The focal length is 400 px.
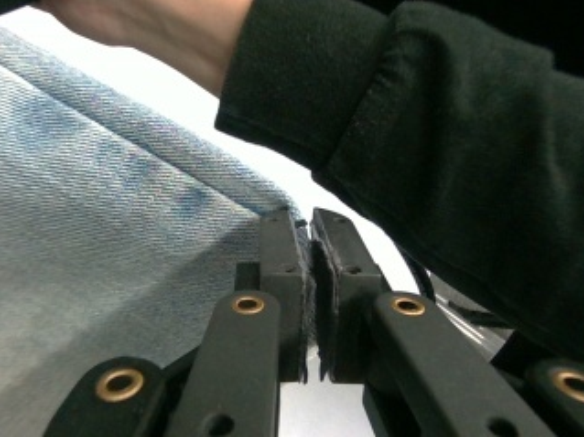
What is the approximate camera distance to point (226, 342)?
0.061 meters

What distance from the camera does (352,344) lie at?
8.0cm

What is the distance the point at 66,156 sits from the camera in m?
0.129

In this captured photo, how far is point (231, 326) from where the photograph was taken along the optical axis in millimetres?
65

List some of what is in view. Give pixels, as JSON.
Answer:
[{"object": "dark sleeve", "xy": [473, 163]}, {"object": "denim", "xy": [44, 198]}]

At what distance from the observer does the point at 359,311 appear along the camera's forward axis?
0.257 feet

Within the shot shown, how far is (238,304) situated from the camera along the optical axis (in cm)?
7.1

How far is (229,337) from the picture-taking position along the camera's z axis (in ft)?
0.204

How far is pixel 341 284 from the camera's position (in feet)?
0.255
